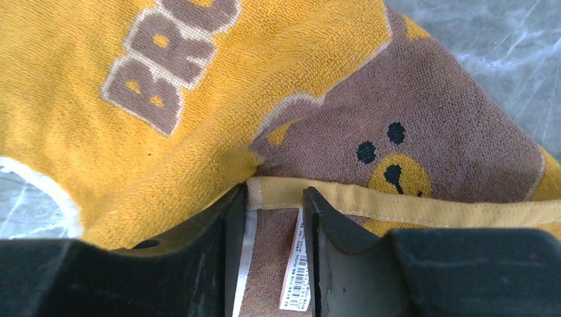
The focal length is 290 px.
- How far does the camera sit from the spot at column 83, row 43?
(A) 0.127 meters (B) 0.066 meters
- (A) 0.127 meters
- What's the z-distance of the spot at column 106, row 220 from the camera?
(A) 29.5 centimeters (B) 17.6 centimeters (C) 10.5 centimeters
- (C) 10.5 centimeters
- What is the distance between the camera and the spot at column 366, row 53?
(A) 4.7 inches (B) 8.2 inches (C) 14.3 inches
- (A) 4.7 inches
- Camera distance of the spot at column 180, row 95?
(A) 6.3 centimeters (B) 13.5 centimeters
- (B) 13.5 centimeters
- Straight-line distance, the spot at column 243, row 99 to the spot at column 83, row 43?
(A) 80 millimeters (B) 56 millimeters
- (A) 80 millimeters
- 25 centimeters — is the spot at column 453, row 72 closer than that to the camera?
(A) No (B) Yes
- (B) Yes
